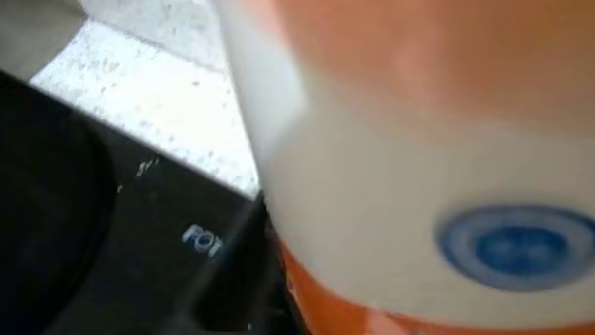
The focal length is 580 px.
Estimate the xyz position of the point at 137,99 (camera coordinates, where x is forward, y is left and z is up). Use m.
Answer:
(0.275, 0.070, 0.030)

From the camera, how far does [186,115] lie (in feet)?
0.856

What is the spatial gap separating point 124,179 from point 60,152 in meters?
0.037

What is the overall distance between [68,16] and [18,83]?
5.1cm

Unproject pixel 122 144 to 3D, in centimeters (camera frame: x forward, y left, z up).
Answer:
(25.6, 7.1, 0.9)

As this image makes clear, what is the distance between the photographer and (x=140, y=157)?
0.248m

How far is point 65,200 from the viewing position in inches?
9.65

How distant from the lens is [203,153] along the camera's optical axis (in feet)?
0.807

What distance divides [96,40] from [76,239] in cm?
12.0

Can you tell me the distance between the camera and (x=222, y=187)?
0.230 metres

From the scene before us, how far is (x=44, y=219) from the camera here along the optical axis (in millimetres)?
241

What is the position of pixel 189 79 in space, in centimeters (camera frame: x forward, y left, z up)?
(27.4, 4.7, 3.9)

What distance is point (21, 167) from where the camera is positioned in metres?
0.262

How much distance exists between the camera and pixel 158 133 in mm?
259

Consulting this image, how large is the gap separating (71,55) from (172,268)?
14.5cm

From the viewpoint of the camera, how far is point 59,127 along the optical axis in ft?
0.892
